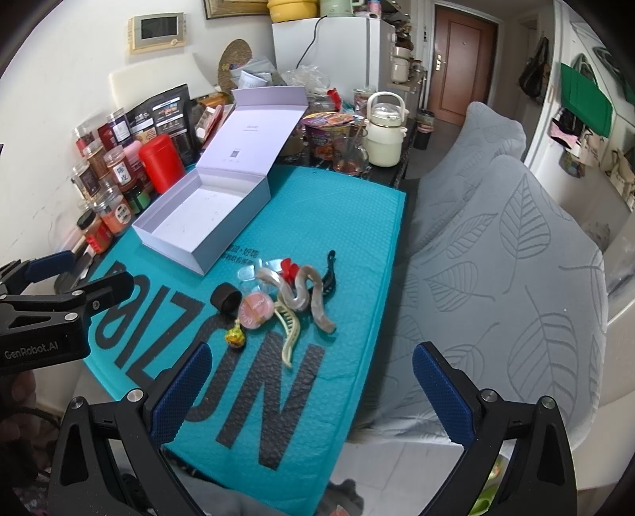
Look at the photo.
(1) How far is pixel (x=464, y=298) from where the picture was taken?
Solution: Pixel (x=464, y=298) sits about 32 centimetres away.
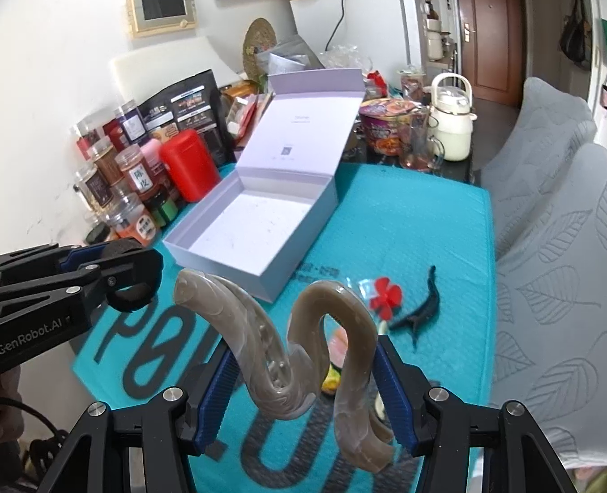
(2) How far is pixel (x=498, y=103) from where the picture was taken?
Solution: Pixel (x=498, y=103) sits about 264 centimetres away.
